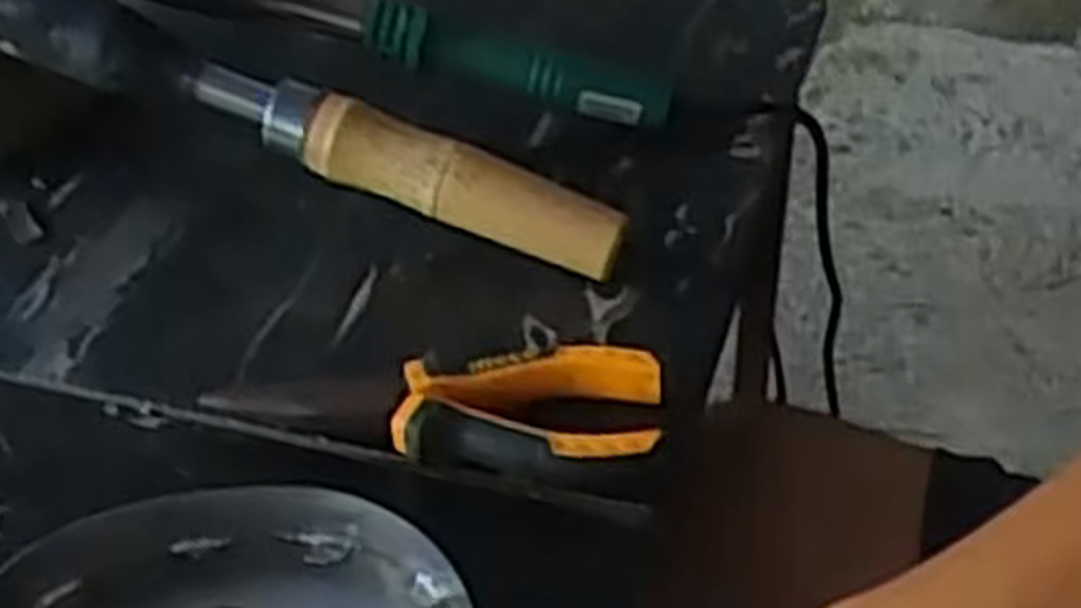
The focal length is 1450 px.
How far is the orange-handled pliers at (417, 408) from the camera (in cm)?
48.7
